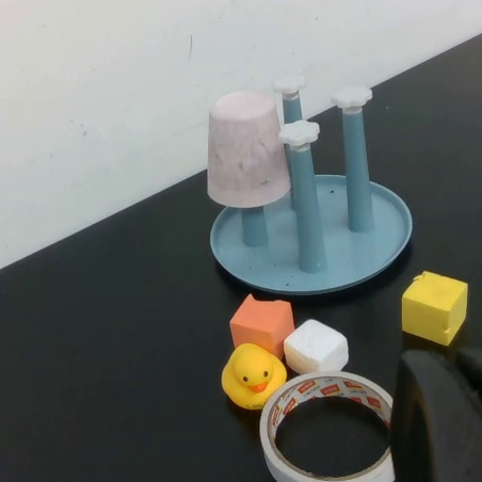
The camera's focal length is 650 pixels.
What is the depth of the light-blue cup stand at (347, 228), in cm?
59.7
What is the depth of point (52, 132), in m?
0.657
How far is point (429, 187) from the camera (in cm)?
68.0
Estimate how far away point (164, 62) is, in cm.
70.7
